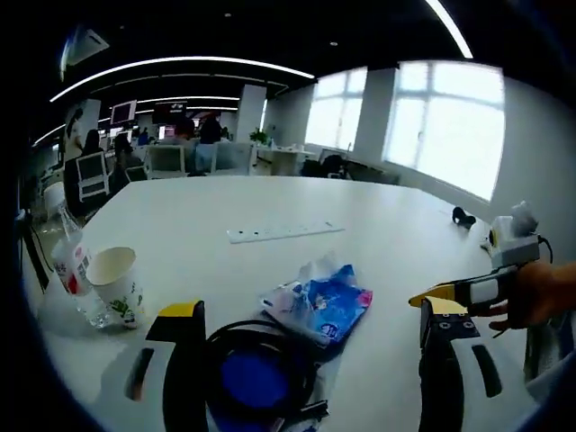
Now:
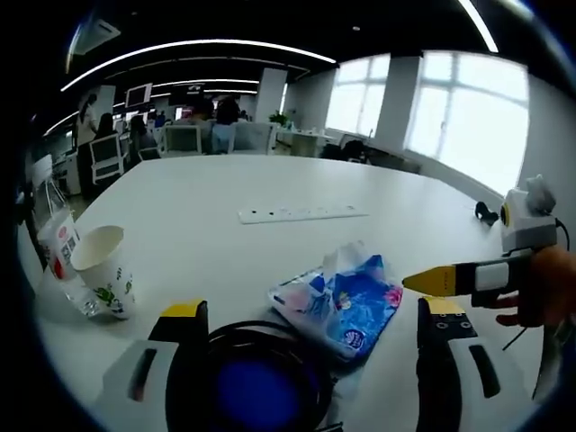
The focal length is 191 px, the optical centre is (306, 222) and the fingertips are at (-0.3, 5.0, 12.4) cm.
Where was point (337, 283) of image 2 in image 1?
[312, 287]
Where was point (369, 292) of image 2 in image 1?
[343, 295]
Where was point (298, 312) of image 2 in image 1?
[283, 312]
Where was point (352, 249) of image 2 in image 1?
[327, 261]
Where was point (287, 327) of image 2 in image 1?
[275, 324]
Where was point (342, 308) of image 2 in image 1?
[318, 308]
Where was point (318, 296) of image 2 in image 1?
[297, 297]
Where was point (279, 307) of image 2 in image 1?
[268, 309]
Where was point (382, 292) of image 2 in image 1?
[354, 295]
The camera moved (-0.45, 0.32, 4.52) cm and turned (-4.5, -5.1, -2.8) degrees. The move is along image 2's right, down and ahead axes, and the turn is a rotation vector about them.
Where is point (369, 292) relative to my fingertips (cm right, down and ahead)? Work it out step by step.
Match in image 1: (343, 295)
Lens distortion: too large to triangulate
Depth by eye ≈ 18.9 cm
Right of the camera ≈ 6.8 cm
Down from the camera ≈ 7.5 cm
Offset = (right, down, depth) - fingertips = (6.8, 7.5, 18.9) - (-0.3, 5.0, 12.4) = (7.1, 2.5, 6.5) cm
Between the fingers? no
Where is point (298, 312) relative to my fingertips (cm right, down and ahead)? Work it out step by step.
Match in image 1: (283, 312)
Lens distortion: small
With the camera's turn undone = (283, 312) rotated by (4.5, 5.1, 2.8) degrees = (297, 293)
Disparity in y = 293 - 312 = -19 px
Pixels from centre = 293 - 222 = 71 px
Depth = (focal length * move down - pixels from centre * move ahead) / disparity = (191 * 0.32 - 71 * 4.52) / (-19) = (61.12 - 320.92) / (-19) = -259.8 / (-19) = 13.7 cm
Right of the camera ≈ -0.6 cm
Down from the camera ≈ 7.0 cm
Offset = (right, down, depth) - fingertips = (-0.6, 7.0, 13.7) - (-0.3, 5.0, 12.4) = (-0.3, 2.0, 1.3) cm
Between the fingers? no
